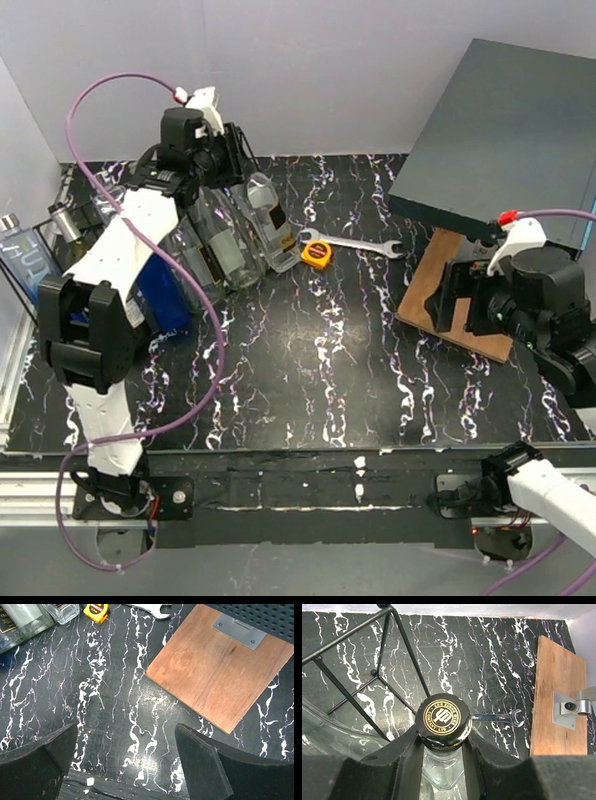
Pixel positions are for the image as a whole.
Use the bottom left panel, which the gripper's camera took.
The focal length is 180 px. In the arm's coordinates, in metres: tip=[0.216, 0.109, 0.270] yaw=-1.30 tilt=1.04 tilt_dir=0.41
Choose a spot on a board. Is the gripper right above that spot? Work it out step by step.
Board: at (216, 673)
Going straight down, the gripper lands at: (151, 728)
Gap right in the picture ~ 0.140 m
Gap up in the picture ~ 0.114 m
Picture right, in the arm's axes = (cos(yaw), sin(yaw)) = (cos(-1.30), sin(-1.30)) = (0.267, -0.964)
Picture up, in the arm's axes = (-sin(yaw), cos(yaw)) = (0.964, 0.267)
Move = gap right * picture right + gap up * picture up = 0.140 * (0.267, -0.964) + 0.114 * (0.964, 0.267) = (0.147, -0.105) m
New position = tip + move = (0.216, 0.109) + (0.147, -0.105) = (0.363, 0.004) m
Length of the move = sqrt(0.147**2 + (-0.105)**2) = 0.181 m
Lined up (within 0.02 m)? 0.181 >= 0.02, so no
